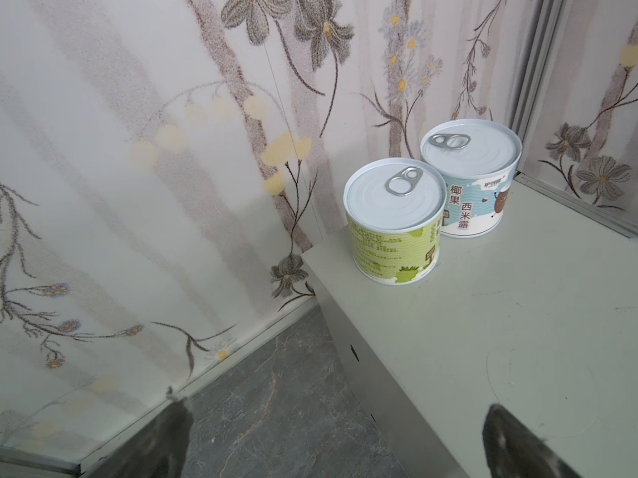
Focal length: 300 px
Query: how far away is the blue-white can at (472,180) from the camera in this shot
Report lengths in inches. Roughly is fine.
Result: 9 inches.
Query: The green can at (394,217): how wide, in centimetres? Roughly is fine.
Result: 6 centimetres.
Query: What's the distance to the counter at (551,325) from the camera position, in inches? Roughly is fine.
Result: 8 inches.
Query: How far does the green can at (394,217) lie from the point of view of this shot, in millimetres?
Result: 210 millimetres.
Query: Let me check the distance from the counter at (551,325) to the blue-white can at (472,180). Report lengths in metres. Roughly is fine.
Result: 0.11 metres.
